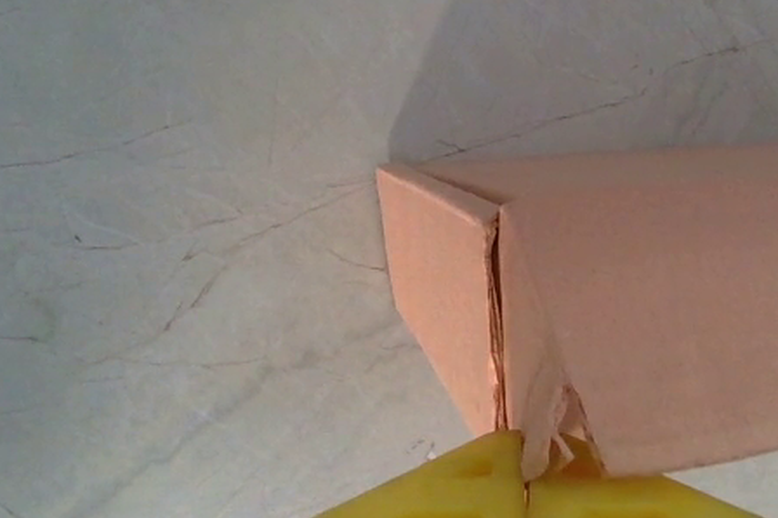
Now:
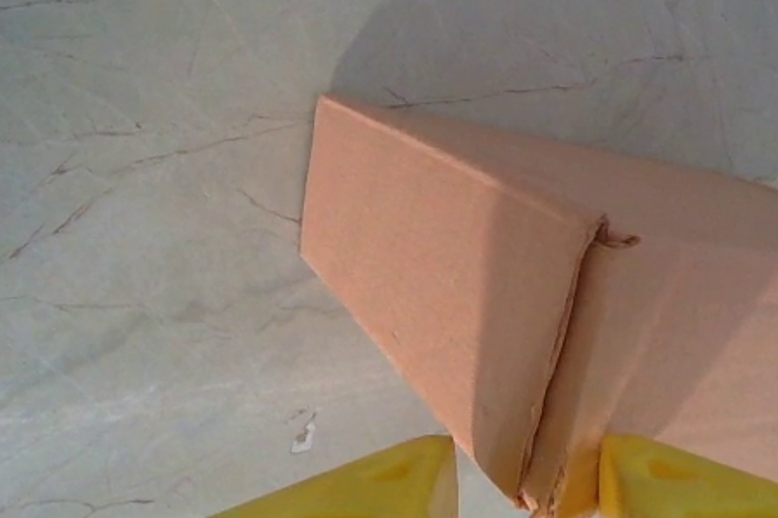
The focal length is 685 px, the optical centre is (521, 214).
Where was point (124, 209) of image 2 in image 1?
[240, 280]
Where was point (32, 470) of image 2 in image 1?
[207, 504]
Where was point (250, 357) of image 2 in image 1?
[365, 394]
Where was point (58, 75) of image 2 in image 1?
[175, 183]
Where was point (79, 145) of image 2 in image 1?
[198, 234]
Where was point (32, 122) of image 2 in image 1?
[162, 223]
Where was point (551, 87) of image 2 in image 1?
[599, 107]
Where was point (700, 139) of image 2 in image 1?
out of view
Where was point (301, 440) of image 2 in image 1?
hidden
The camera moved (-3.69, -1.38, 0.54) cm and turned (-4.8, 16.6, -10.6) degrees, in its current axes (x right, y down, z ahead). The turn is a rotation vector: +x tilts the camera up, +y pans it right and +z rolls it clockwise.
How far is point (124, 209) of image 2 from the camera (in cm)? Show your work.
Same point in image 1: (240, 280)
Lens distortion: small
With the camera's turn undone = (240, 280) rotated by (4.8, -16.6, 10.6) degrees = (-34, 146)
Disparity in x = -34 - 124 = -158 px
Pixels from centre = -34 - 521 = -555 px
Depth = (focal length × move right - pixels from centre × move ahead) / disparity = (685 × (-3.69) - (-555) × 0.54) / (-158) = (-2527.65 - (-299.7)) / (-158) = -2227.95 / (-158) = 14.1 cm
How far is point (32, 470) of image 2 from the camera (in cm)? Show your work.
Same point in image 1: (207, 504)
Lens distortion: small
With the camera's turn undone = (207, 504) rotated by (4.8, -16.6, 10.6) degrees = (-119, 399)
Disparity in x = -119 - 32 = -151 px
Pixels from centre = -119 - 521 = -640 px
Depth = (focal length × move right - pixels from centre × move ahead) / disparity = (685 × (-3.69) - (-640) × 0.54) / (-151) = (-2527.65 - (-345.6)) / (-151) = -2182.05 / (-151) = 14.5 cm
